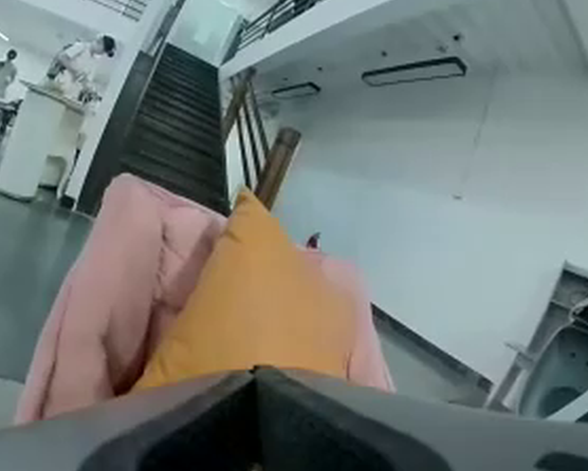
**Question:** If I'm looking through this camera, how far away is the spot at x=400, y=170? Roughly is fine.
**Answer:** Around 129 in.

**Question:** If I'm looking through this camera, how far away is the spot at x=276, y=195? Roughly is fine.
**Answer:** Around 111 in.

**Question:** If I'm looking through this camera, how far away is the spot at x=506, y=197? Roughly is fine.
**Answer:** Around 93 in.

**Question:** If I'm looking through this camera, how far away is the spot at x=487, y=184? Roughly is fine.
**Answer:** Around 99 in.

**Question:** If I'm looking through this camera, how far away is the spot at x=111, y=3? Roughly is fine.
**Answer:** Around 170 in.

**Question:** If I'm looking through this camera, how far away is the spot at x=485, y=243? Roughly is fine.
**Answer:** Around 96 in.

